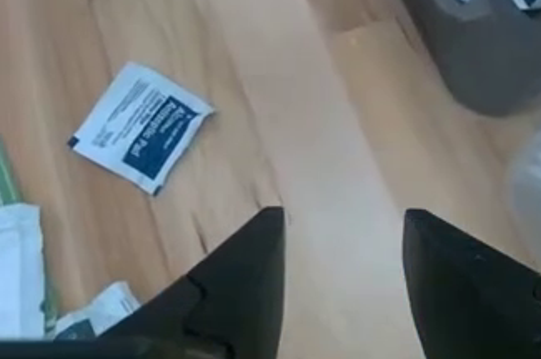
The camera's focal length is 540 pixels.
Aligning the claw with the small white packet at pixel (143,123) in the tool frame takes 0.08 m to the left and 0.02 m down.
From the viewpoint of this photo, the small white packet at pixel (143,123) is 0.24 m away.
